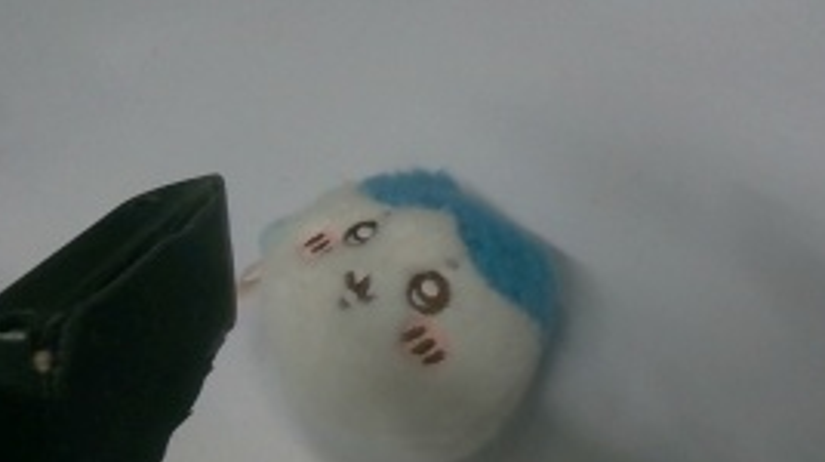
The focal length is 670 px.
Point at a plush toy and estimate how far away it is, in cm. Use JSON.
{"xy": [401, 315], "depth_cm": 12.4}
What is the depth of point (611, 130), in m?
0.178
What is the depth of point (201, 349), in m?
0.079
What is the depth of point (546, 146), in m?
0.180
